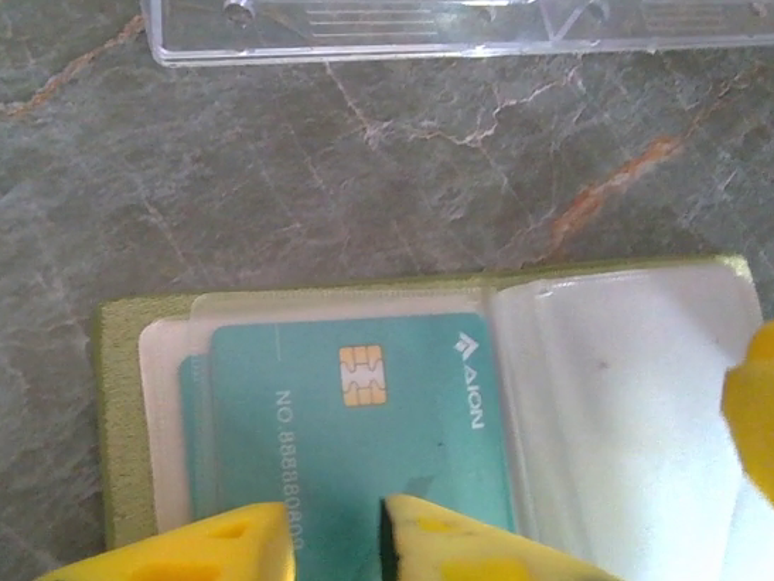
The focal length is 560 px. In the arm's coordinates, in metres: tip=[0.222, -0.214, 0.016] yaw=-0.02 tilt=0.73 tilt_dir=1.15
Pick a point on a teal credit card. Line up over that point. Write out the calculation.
Teal credit card: at (358, 435)
Spot straight below the gripper: (322, 525)
Error right in the picture ≈ 0.007 m
Error up in the picture ≈ 0.015 m
Picture right, in the arm's axes = (cos(yaw), sin(yaw)) = (cos(-0.02), sin(-0.02)) = (1.000, -0.020)
Picture up, in the arm's axes = (-sin(yaw), cos(yaw)) = (0.020, 1.000)
Move = error right × picture right + error up × picture up = 0.007 × (1.000, -0.020) + 0.015 × (0.020, 1.000) = (0.007, 0.015) m
Target = tip + move = (0.222, -0.214) + (0.007, 0.015) = (0.229, -0.199) m
Distance to move = √(0.007² + 0.015²) = 0.017 m
Lined up to begin with (within 0.02 m)? 0.017 < 0.02, so yes
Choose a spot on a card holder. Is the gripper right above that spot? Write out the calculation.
Card holder: at (120, 405)
Spot straight below the gripper: (322, 525)
Error right in the picture ≈ -0.034 m
Error up in the picture ≈ 0.021 m
Picture right, in the arm's axes = (cos(yaw), sin(yaw)) = (cos(-0.02), sin(-0.02)) = (1.000, -0.020)
Picture up, in the arm's axes = (-sin(yaw), cos(yaw)) = (0.020, 1.000)
Move = error right × picture right + error up × picture up = -0.034 × (1.000, -0.020) + 0.021 × (0.020, 1.000) = (-0.034, 0.022) m
Target = tip + move = (0.222, -0.214) + (-0.034, 0.022) = (0.188, -0.192) m
Distance to move = √((-0.034)² + 0.022²) = 0.040 m
Lined up (within 0.02 m)? 0.040 ≥ 0.02, so no
